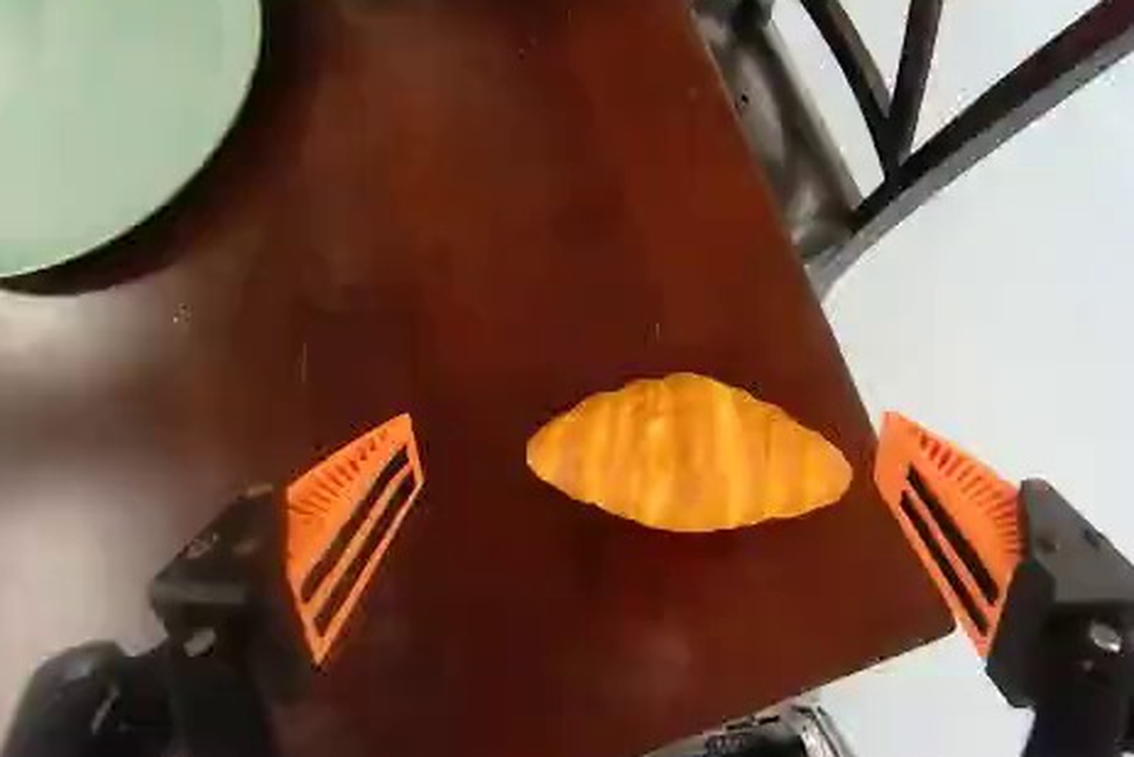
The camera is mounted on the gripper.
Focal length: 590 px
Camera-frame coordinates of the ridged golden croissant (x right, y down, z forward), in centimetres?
(1.6, 6.1, 24.1)
